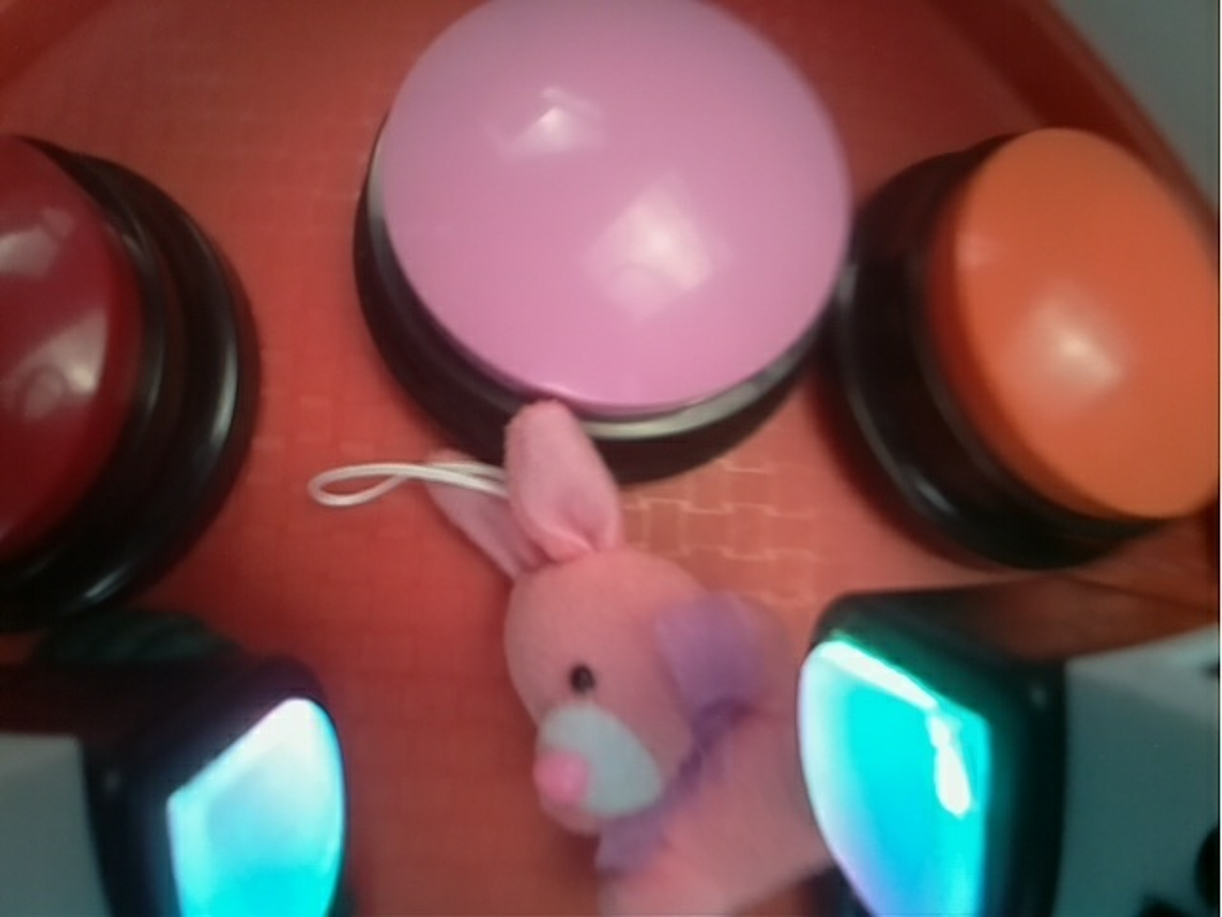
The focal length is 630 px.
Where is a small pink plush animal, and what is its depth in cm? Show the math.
Pixel: (655, 682)
Edge pixels: (522, 698), (765, 611)
Span in pixels = √((765 - 522)² + (698 - 611)²) = 258 px
Actual span ≈ 3.7 cm
Distance from the camera = focal length × actual span / span in pixels = 630 × 3.7 / 258 = 9.0 cm
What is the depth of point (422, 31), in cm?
12.6
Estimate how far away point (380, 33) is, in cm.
12.5
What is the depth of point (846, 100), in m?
0.136
